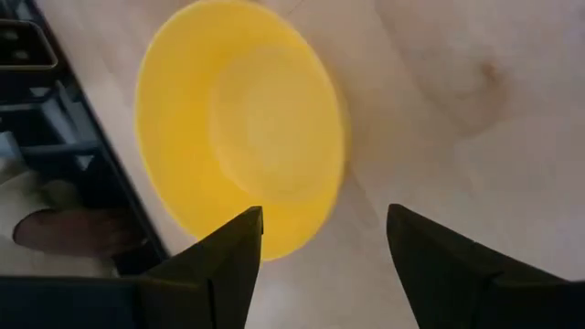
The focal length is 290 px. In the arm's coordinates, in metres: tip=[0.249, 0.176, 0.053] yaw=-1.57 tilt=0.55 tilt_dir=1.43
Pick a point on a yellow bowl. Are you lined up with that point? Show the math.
Yellow bowl: pixel (240, 120)
Spot straight below the gripper: (367, 176)
Error right in the image ~ -0.081 m
Error up in the image ~ 0.024 m
Image right, in the arm's axes = (cos(yaw), sin(yaw)) = (cos(-1.57), sin(-1.57)) = (0.001, -1.000)
Image up, in the arm's axes = (-sin(yaw), cos(yaw)) = (1.000, 0.001)
Move = error right * image right + error up * image up = -0.081 * (0.001, -1.000) + 0.024 * (1.000, 0.001) = (0.024, 0.081) m
Target = tip + move = (0.249, 0.176) + (0.024, 0.081) = (0.273, 0.257) m
Distance to move = sqrt(0.024**2 + 0.081**2) = 0.084 m
Lined up (within 0.02 m)? 0.084 >= 0.02, so no
